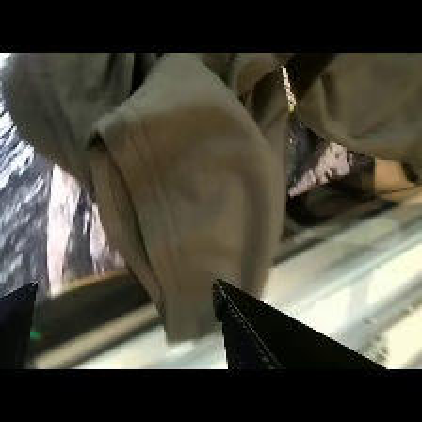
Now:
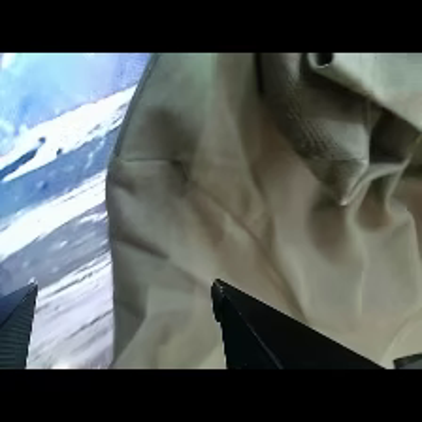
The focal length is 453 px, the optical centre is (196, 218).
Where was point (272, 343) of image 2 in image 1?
on the gripper
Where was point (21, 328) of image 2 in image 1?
on the gripper
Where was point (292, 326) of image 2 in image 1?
on the gripper
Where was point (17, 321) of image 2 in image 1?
on the gripper
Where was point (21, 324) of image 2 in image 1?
on the gripper
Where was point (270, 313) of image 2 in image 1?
on the gripper
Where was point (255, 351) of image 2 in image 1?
on the gripper
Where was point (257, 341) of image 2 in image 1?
on the gripper
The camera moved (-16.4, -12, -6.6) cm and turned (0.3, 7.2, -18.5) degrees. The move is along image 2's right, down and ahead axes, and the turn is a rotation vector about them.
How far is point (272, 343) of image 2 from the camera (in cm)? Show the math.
In image 1: it moves with the camera, so can't triangulate
Estimated depth ≈ 11.5 cm
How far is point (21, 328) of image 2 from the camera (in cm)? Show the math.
In image 1: it moves with the camera, so can't triangulate
Estimated depth ≈ 14.1 cm
